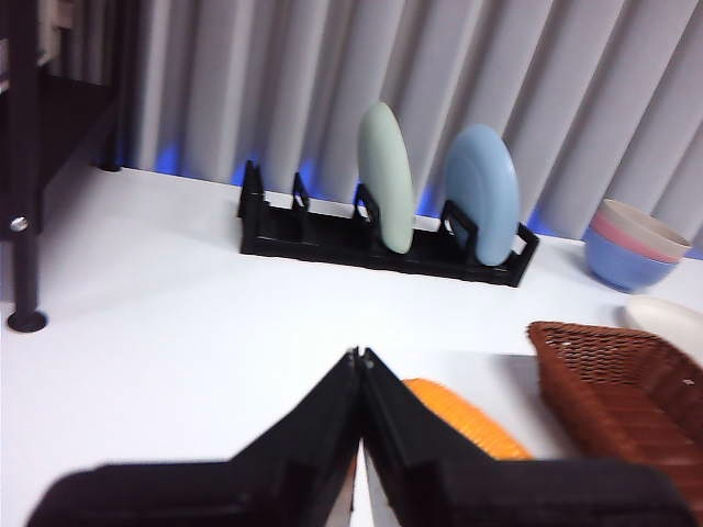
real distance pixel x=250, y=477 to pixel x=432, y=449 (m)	0.036
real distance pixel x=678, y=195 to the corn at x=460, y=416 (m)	0.895
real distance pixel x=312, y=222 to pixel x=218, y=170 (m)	0.201
